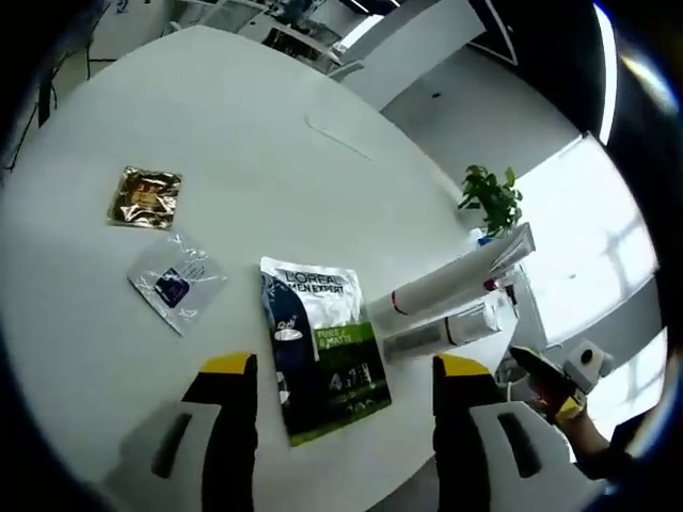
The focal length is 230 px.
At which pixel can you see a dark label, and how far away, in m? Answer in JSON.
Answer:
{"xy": [177, 286], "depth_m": 0.130}

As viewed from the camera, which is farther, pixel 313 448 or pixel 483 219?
pixel 483 219

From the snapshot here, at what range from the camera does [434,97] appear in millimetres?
2512

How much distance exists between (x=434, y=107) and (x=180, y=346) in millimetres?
3523

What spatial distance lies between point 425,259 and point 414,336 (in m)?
0.247

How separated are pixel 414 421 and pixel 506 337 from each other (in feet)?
2.495

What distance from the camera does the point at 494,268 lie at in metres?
0.172

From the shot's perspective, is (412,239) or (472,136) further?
(472,136)

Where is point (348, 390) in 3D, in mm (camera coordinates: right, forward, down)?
(2, 180, 124)

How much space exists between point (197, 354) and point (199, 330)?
0.059 ft

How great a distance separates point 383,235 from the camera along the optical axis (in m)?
0.355

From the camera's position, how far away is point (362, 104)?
0.805 m

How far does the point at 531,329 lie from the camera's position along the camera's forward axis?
1579mm

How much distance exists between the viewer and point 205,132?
0.204 metres

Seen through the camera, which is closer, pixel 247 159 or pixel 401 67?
pixel 247 159

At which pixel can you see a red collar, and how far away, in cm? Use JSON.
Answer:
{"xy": [448, 286], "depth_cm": 19.4}

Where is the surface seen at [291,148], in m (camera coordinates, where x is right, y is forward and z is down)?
(-0.080, 0.302, -0.158)

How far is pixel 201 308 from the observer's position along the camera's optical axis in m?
0.136

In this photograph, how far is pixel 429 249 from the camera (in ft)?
1.546

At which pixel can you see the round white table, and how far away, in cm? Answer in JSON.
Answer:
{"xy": [236, 138], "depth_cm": 23.5}

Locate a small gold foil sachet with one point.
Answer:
(144, 196)
